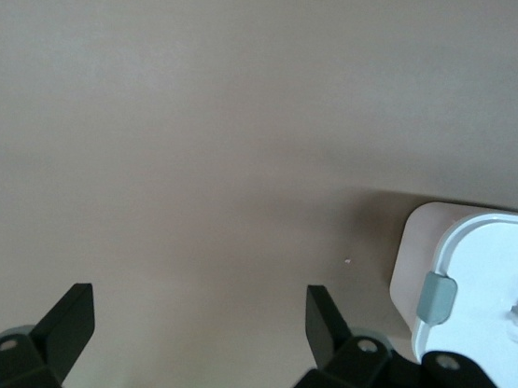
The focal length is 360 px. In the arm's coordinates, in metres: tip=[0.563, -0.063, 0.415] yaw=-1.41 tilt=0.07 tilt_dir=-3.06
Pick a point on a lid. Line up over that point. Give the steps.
Lid: pixel (467, 313)
Spot straight below the gripper: (217, 166)
Gap right in the image ≈ 0.316 m
Gap up in the image ≈ -0.173 m
Image right, in the arm's axes = (cos(yaw), sin(yaw)) = (cos(-1.41), sin(-1.41)) = (0.160, -0.987)
Image up, in the arm's axes = (-sin(yaw), cos(yaw)) = (0.987, 0.160)
Move = gap right × image right + gap up × image up = 0.316 × (0.160, -0.987) + (-0.173) × (0.987, 0.160) = (-0.120, -0.340) m
Target = tip + move = (0.563, -0.063) + (-0.120, -0.340) = (0.443, -0.403) m
Distance to move = √((-0.120)² + (-0.340)²) = 0.361 m
Lined up before moving (within 0.02 m)? 0.361 ≥ 0.02, so no
